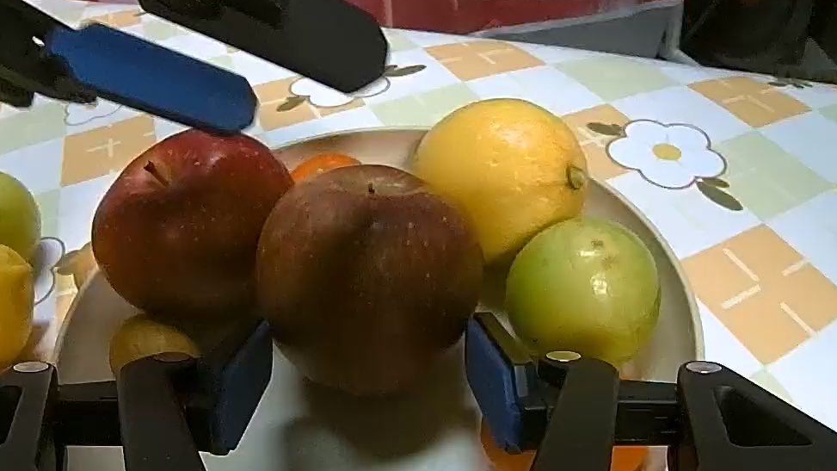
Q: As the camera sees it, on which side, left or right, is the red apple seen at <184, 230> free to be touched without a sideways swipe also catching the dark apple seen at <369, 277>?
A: Left
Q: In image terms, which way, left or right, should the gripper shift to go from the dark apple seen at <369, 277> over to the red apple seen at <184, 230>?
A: Left
